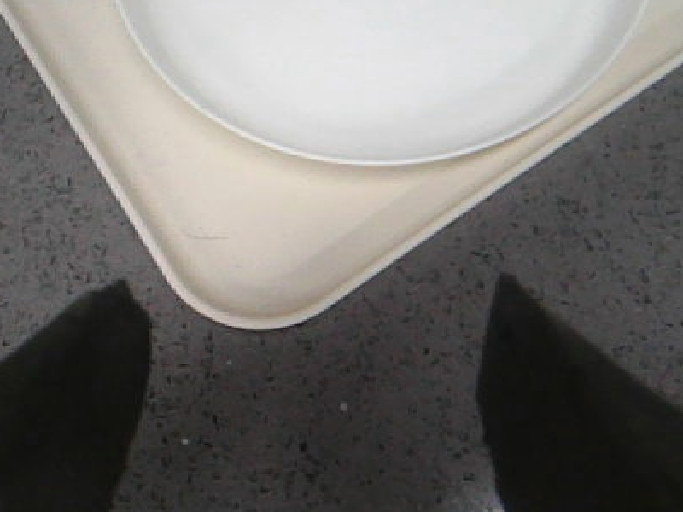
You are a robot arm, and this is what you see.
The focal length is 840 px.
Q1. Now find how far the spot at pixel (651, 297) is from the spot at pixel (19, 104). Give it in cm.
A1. 21.2 cm.

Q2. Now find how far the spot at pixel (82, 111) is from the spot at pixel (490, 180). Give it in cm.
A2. 13.5 cm.

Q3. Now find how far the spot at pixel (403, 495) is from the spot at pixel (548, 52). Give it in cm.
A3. 14.7 cm.

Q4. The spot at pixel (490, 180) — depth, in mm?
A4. 264 mm.

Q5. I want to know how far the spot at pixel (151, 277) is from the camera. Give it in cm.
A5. 26.1 cm.

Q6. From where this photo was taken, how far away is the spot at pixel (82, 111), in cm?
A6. 27.1 cm.

